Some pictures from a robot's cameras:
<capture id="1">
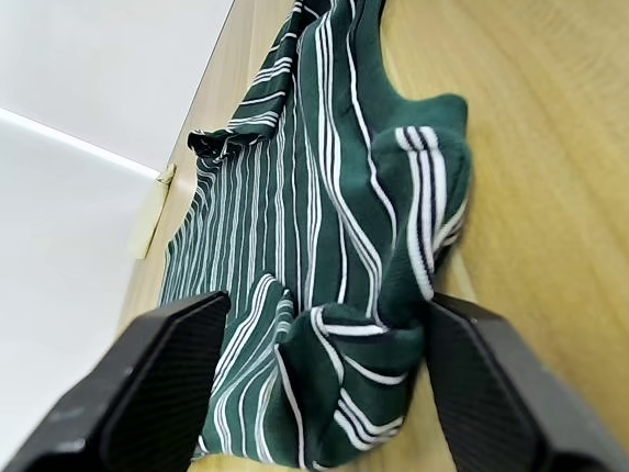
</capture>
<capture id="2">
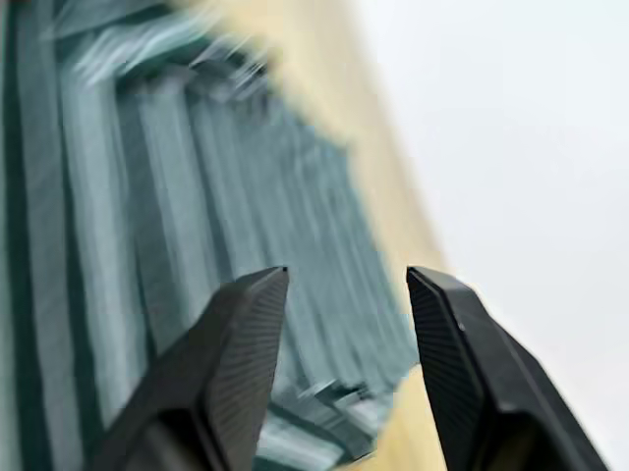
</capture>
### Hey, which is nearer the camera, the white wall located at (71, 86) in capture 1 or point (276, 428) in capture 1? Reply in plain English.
Between the white wall located at (71, 86) in capture 1 and point (276, 428) in capture 1, the one that comes first in depth is point (276, 428) in capture 1.

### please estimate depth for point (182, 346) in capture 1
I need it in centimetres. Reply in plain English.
The camera's distance to point (182, 346) in capture 1 comes out to 7.1 centimetres.

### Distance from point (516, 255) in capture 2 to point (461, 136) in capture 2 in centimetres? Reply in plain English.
From point (461, 136) in capture 2 to point (516, 255) in capture 2 it is 27.0 centimetres.

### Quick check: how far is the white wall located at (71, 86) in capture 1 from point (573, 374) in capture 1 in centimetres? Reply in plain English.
Between the white wall located at (71, 86) in capture 1 and point (573, 374) in capture 1, the distance is 100.8 centimetres.

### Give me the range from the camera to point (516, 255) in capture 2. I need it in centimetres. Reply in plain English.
The estimated depth of point (516, 255) in capture 2 from the camera is 60.4 centimetres.

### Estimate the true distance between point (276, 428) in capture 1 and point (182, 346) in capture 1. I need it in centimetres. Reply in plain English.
A string stretched from point (276, 428) in capture 1 to point (182, 346) in capture 1 would measure 5.3 centimetres.

